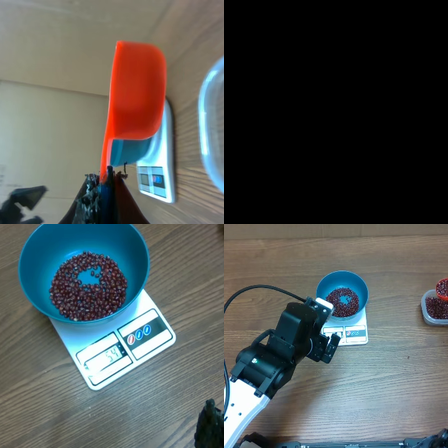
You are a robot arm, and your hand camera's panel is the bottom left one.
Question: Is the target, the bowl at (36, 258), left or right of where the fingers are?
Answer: Left for the bowl at (36, 258).

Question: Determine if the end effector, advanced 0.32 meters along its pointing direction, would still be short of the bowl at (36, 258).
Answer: No

